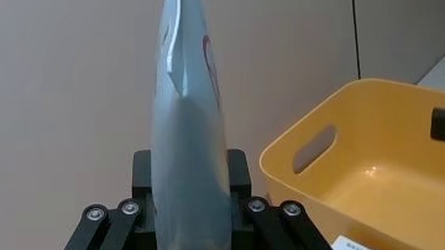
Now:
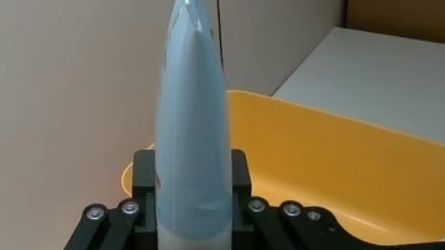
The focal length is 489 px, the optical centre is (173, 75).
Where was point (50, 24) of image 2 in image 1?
hidden
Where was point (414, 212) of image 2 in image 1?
out of view
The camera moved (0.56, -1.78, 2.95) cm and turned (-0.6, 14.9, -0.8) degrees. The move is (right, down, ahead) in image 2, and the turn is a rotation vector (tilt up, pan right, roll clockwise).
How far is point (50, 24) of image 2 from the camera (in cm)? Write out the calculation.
In image 1: hidden, so can't triangulate
Depth: about 37.2 cm
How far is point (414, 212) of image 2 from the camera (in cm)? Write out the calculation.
In image 1: out of view, so can't triangulate
Depth: about 49.0 cm
